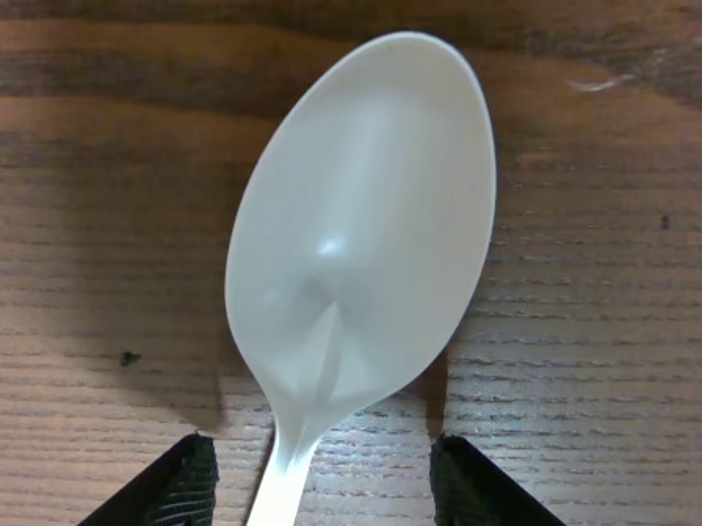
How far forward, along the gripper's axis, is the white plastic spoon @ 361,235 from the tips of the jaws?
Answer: ~0.009 m.
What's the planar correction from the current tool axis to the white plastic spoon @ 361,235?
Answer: 0.008 m to the right and 0.042 m up.
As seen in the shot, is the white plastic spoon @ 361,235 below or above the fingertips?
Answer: Above.
